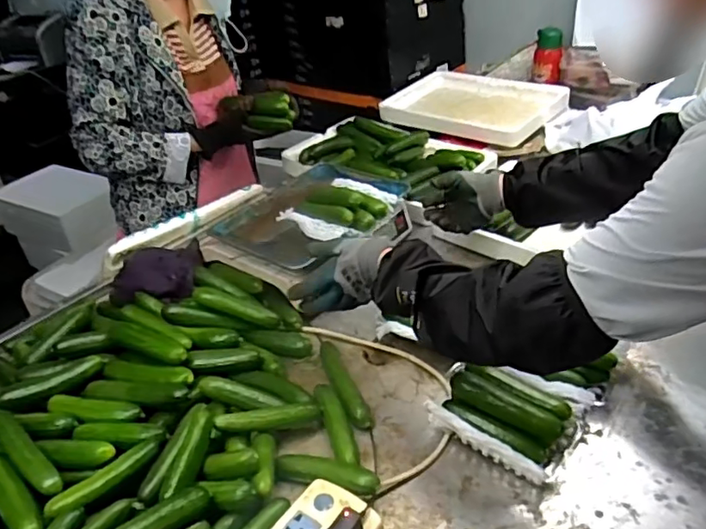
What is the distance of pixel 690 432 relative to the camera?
0.762 meters

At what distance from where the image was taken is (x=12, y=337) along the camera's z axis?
1001mm

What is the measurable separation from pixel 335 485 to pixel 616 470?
0.336 metres

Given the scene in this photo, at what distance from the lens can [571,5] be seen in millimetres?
1714

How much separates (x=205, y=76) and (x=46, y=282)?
30.12 inches

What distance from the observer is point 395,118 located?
1668mm

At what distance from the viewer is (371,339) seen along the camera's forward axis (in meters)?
0.931

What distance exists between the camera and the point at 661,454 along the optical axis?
713 mm

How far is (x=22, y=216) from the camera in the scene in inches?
80.57

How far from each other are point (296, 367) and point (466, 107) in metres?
1.101

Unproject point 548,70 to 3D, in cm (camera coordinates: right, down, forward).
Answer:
(59.4, -59.0, 175.8)

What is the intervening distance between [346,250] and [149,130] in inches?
23.52

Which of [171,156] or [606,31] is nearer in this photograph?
[171,156]

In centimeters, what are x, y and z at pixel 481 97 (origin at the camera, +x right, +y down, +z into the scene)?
(38.5, -50.2, 173.4)

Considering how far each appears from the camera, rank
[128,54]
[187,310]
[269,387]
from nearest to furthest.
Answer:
[269,387] < [187,310] < [128,54]

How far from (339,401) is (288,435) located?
0.083 m

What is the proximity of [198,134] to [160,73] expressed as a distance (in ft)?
0.439

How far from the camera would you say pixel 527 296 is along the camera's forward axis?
1.798 ft

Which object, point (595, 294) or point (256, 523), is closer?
point (595, 294)

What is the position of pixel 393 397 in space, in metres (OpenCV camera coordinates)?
(0.058, 0.189, 0.822)

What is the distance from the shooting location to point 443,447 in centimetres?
74.1

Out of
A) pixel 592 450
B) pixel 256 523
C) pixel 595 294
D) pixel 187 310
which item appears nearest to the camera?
pixel 595 294

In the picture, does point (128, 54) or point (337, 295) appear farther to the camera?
point (128, 54)
